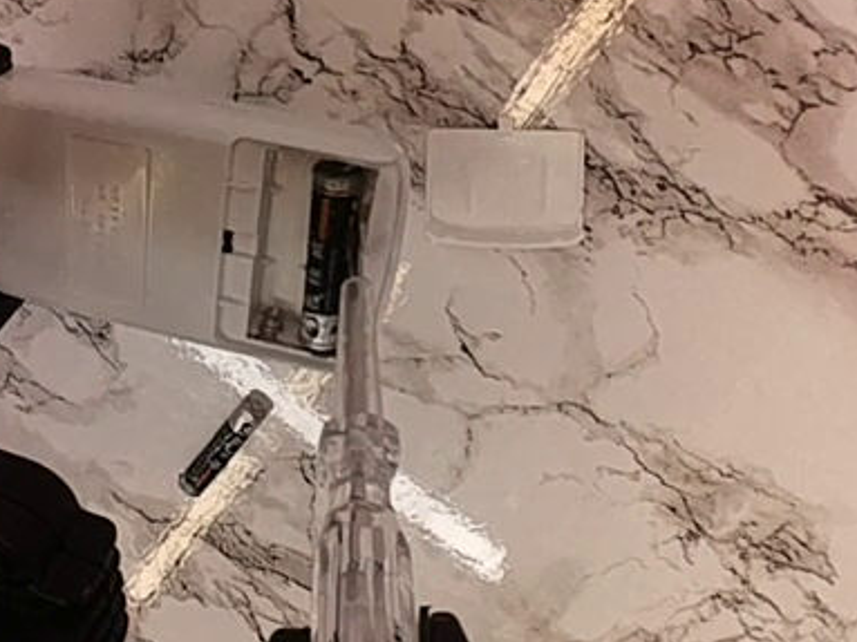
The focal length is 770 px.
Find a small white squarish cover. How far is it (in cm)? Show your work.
Position in the image: (502, 184)
Edge pixels: (426, 185), (583, 191)
Size in the image = √((583 − 426)² + (191 − 185)²) = 157 px
Actual size ≈ 4.9 cm
Depth = focal length × actual size / size in the image = 770 × 4.9 / 157 = 24.0 cm
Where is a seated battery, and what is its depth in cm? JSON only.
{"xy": [334, 251], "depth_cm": 15.6}
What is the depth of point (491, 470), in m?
0.250
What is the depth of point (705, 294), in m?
0.228
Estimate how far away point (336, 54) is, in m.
0.238
